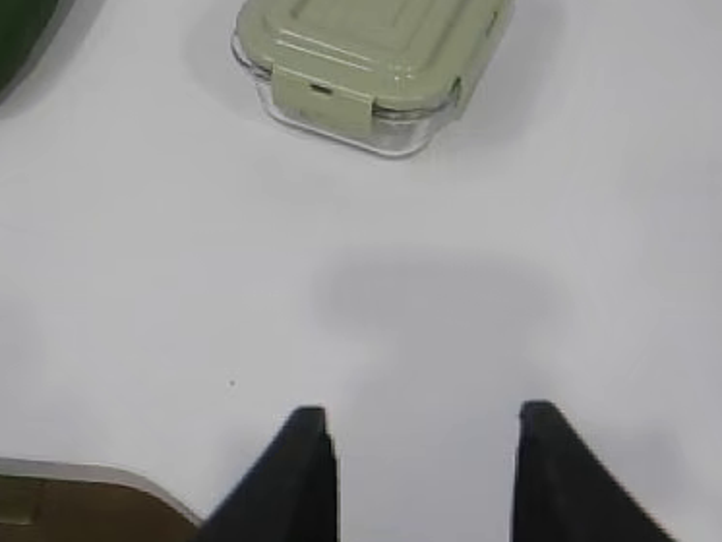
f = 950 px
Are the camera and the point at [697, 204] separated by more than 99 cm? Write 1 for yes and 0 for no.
0

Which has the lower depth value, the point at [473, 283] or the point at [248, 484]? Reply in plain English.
The point at [248, 484] sits closer.

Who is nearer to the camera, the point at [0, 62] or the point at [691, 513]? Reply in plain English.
The point at [691, 513], by the look of it.

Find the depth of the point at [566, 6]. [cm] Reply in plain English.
The camera is 51.8 cm from the point at [566, 6].

